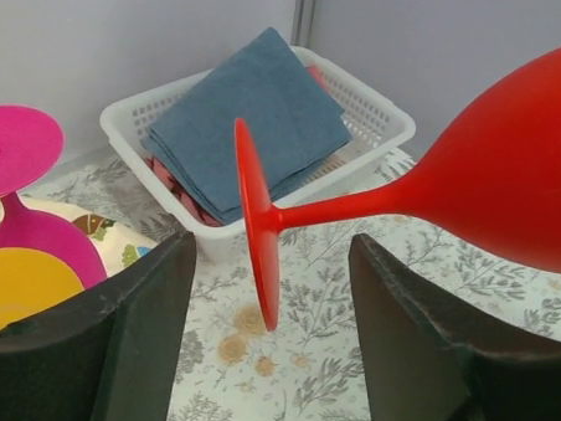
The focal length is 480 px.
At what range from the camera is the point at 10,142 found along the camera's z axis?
255 millimetres

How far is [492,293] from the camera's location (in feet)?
1.940

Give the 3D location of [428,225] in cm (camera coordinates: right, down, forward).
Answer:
(20.1, 2.0, 65.8)

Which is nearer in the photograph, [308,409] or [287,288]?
[308,409]

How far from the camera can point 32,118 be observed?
0.268m

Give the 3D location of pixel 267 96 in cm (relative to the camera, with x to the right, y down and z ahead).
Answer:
(-1.8, -15.5, 64.8)

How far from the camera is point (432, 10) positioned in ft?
2.222

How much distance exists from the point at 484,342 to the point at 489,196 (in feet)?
0.280

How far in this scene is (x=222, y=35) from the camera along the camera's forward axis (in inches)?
29.71

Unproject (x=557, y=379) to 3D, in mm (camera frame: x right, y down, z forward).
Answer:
(26, 16, 45)

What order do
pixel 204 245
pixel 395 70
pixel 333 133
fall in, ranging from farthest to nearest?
pixel 395 70 > pixel 333 133 > pixel 204 245

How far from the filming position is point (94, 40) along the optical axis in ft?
1.993

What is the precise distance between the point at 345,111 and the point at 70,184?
0.405m

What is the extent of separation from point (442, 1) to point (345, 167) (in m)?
0.300

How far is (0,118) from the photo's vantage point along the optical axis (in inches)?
10.45

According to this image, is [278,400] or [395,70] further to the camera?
[395,70]

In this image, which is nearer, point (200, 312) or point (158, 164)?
point (200, 312)

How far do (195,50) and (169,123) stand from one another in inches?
7.38

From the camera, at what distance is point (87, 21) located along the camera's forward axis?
1.916 ft

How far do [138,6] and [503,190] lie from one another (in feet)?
1.974

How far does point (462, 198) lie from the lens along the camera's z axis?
151mm

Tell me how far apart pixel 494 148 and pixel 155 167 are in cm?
50.2

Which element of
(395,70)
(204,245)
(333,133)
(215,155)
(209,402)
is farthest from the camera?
(395,70)
